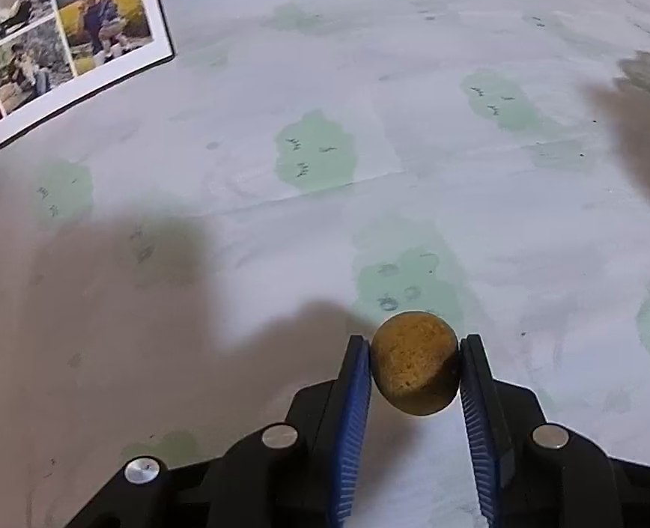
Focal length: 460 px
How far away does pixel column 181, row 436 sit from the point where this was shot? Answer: About 6.1 inches
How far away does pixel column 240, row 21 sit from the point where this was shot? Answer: About 14.3 inches
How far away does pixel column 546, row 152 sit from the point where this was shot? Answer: About 9.1 inches
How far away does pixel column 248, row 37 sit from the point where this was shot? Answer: About 13.5 inches
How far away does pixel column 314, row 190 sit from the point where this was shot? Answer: About 8.9 inches
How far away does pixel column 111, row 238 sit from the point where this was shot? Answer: About 8.5 inches
